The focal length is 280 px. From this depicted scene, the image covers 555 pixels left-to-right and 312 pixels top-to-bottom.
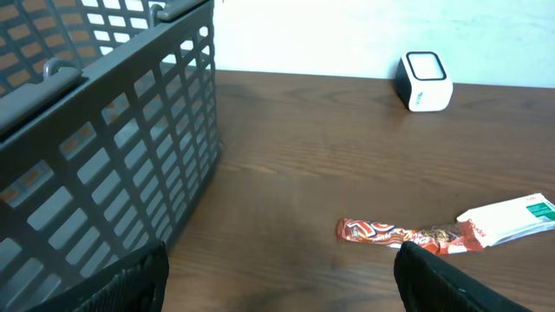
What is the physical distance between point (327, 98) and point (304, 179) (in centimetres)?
24.6

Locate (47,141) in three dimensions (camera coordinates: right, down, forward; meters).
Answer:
(-0.120, -0.008, 0.143)

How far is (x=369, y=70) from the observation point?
0.681 metres

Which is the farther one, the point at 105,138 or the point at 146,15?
the point at 146,15

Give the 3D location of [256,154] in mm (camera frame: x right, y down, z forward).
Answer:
(-43, -3, 498)

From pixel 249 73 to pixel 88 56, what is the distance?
35.7 centimetres

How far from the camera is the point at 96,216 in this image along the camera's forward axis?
0.662 feet

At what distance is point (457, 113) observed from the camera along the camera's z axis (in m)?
0.589

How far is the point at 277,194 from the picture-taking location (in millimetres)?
437

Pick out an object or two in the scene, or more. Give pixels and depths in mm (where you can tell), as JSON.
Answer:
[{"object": "white scanner", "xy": [426, 81], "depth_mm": 556}, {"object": "red snack wrapper", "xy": [408, 234], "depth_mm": 369}, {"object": "large grey mesh basket", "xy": [95, 130]}]

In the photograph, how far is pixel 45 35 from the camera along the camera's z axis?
1.266 feet

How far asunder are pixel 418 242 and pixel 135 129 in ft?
1.137

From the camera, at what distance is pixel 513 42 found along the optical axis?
597 millimetres

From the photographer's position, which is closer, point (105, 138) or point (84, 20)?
point (105, 138)

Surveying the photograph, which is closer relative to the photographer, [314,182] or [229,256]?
[229,256]

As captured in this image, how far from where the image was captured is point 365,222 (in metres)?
0.385

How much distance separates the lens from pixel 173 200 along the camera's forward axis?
1.062 feet

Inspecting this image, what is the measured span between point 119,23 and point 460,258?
0.573 meters
